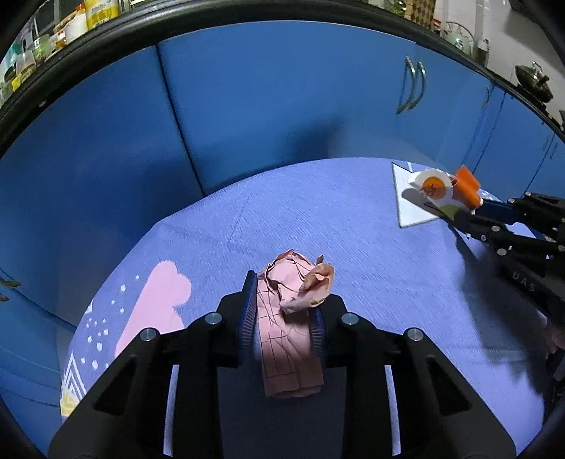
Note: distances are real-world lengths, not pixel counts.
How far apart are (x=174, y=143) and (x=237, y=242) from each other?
0.391ft

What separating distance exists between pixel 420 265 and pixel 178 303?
0.564 ft

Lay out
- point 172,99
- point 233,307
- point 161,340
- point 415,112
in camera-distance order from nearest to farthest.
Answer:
point 161,340 → point 233,307 → point 172,99 → point 415,112

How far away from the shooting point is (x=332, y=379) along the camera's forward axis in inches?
3.77

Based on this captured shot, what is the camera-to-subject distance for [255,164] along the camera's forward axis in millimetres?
252

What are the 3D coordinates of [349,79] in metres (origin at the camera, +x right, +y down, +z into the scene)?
(0.085, -0.186, 0.219)

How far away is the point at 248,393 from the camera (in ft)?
0.30

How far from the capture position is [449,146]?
59.8 centimetres

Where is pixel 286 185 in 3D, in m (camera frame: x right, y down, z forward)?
(0.004, -0.036, 0.189)

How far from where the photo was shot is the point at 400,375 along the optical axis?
2.18 inches

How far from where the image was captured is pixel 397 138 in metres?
0.37

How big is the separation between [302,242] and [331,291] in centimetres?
4.1

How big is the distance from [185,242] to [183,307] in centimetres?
5.1

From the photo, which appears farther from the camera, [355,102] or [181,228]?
[355,102]

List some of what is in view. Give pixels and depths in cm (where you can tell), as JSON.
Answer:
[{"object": "blue-violet mat", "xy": [317, 219], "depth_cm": 16.5}, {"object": "crumpled pink paper wrapper", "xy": [293, 310]}]

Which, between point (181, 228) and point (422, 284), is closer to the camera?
point (422, 284)

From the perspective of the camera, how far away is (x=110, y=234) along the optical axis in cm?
19.4

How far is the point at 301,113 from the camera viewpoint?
22.8cm
